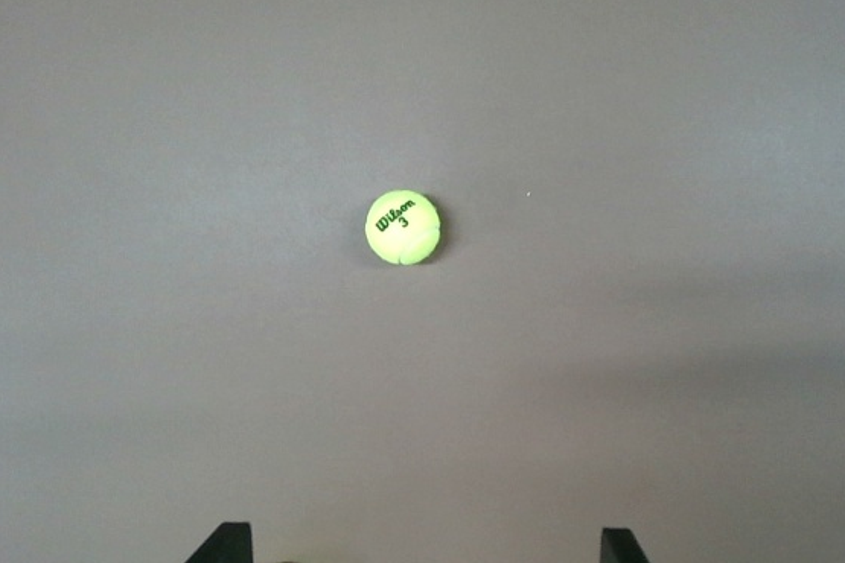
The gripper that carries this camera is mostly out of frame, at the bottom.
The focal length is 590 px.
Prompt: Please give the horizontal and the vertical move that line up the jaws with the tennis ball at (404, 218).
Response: 43 mm left, then 136 mm up.

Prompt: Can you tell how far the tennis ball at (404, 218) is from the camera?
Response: Approximately 520 mm.

